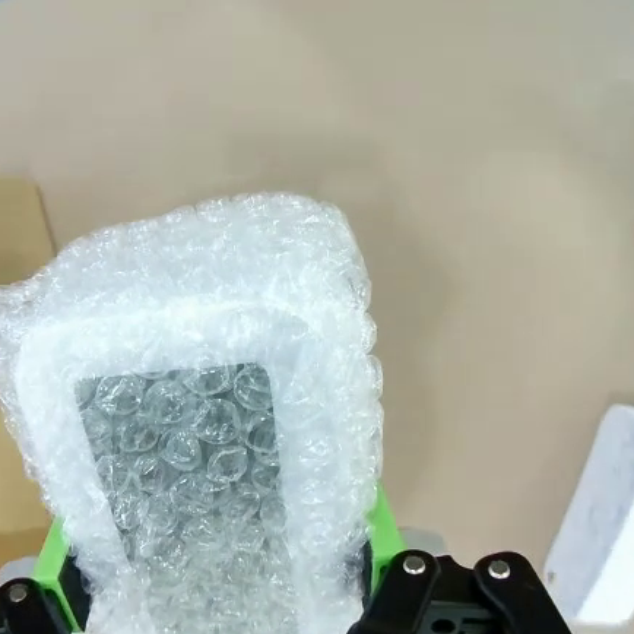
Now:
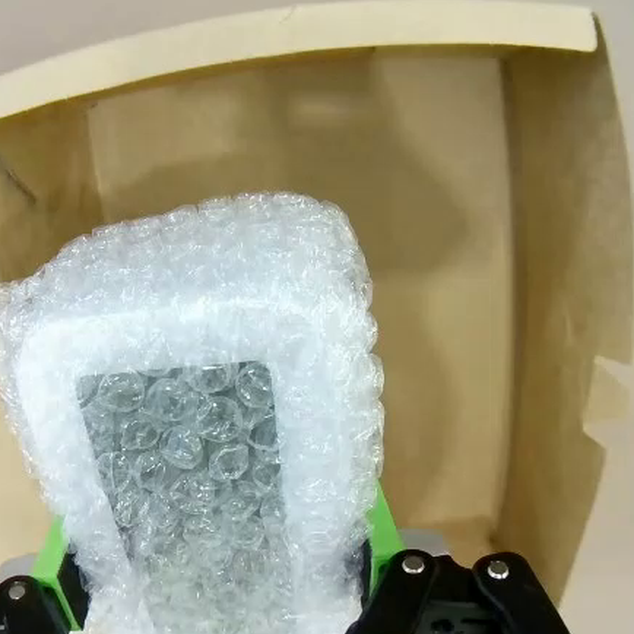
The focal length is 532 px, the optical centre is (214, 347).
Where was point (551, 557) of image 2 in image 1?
hidden
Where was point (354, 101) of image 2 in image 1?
out of view
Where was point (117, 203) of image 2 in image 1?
out of view
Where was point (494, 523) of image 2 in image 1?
hidden
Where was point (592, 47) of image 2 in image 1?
out of view
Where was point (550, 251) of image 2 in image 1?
hidden
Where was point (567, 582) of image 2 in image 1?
hidden
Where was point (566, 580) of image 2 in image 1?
hidden
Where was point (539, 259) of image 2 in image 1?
hidden
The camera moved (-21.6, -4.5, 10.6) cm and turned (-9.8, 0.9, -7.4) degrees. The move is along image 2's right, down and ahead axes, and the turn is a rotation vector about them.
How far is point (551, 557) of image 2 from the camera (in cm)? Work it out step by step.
Same point in image 1: hidden, so can't triangulate
Depth: about 17.1 cm
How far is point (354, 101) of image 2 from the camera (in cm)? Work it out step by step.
Same point in image 1: out of view, so can't triangulate
Depth: about 19.3 cm
